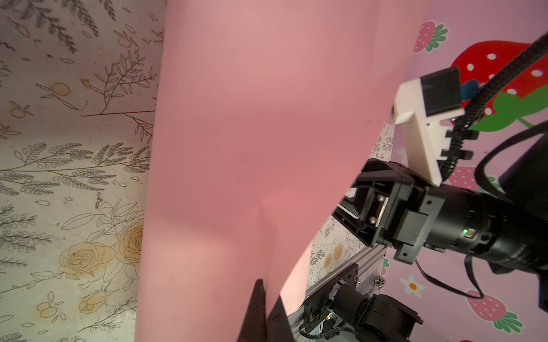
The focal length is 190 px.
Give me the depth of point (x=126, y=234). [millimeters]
175 millimeters.
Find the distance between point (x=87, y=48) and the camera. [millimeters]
141 millimeters.
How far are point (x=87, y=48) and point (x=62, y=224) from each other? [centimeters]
12.5 centimeters.
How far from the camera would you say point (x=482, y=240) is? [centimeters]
16.4 centimeters.
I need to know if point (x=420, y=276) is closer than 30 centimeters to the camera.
No.
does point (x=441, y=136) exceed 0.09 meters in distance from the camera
Yes.
